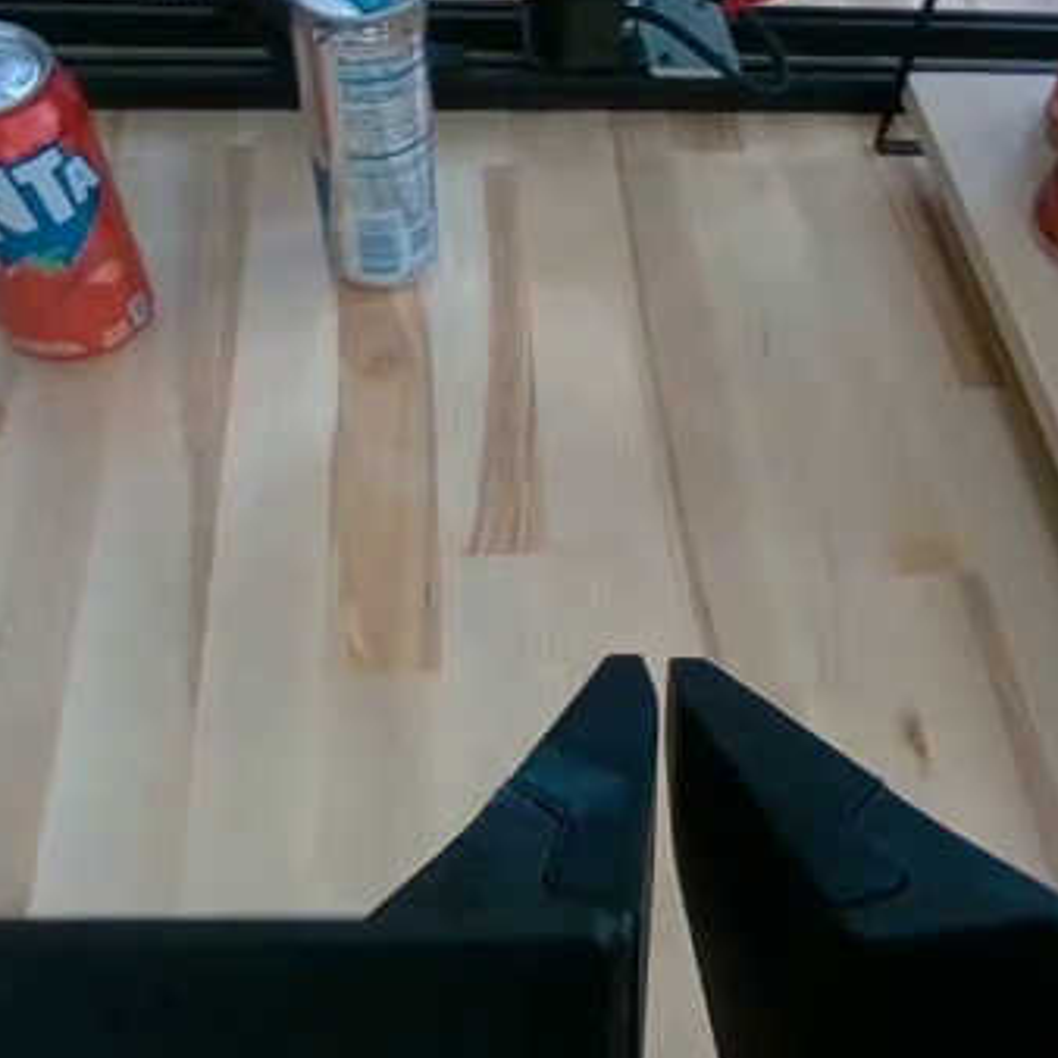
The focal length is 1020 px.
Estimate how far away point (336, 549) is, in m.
0.40
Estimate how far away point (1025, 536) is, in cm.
42.6
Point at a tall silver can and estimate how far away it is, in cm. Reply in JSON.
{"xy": [355, 39], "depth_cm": 36.9}
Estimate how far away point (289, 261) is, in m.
0.48
